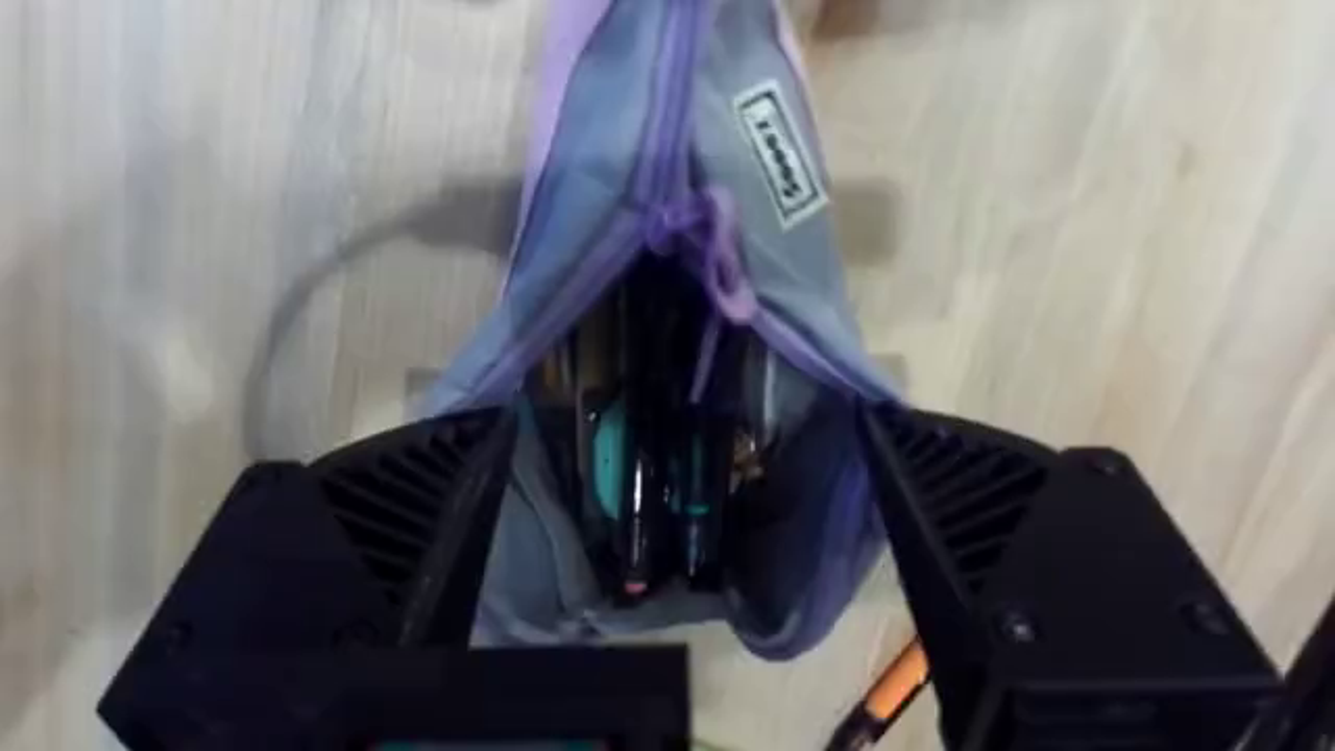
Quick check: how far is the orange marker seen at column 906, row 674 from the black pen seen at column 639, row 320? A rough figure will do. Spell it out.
twenty centimetres

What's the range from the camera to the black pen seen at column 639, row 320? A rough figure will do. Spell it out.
twenty-two centimetres

